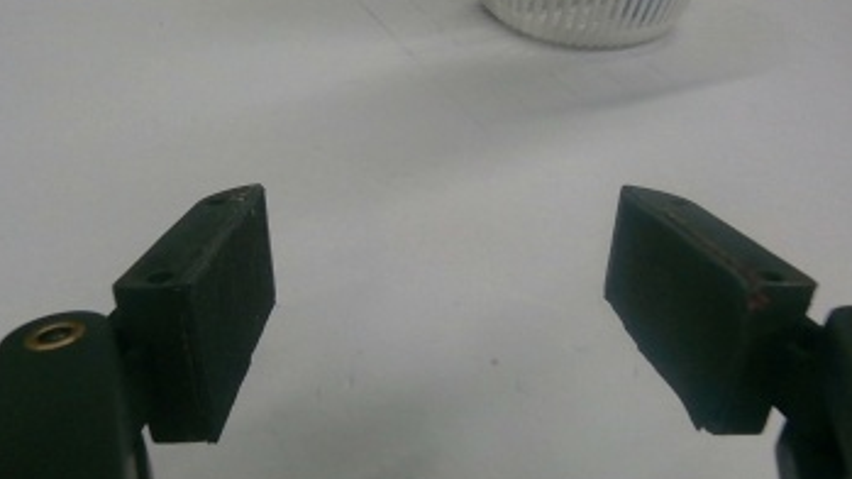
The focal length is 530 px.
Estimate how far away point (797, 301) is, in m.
0.072
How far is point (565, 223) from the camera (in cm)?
20.0
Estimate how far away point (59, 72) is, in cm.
23.6
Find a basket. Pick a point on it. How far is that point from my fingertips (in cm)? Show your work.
Where the fingertips would meet: pixel (439, 233), depth ≈ 10.8 cm
Basket: pixel (592, 1), depth ≈ 27.1 cm
Forward = object depth - fingertip depth = 27.1 - 10.8 = 16.3 cm
Right of the fingertips ≈ 8.6 cm
Down from the fingertips ≈ -12.7 cm
Distance = sqrt(forward^2 + right^2 + down^2) = sqrt(16.3^2 + 8.6^2 + (-12.7)^2) = 22.4 cm
